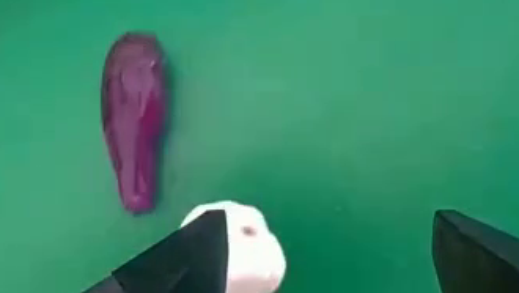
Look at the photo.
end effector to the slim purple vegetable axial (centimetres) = 6.2
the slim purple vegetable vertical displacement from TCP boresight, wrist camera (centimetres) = up: 0.8
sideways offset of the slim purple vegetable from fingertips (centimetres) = left: 6.0
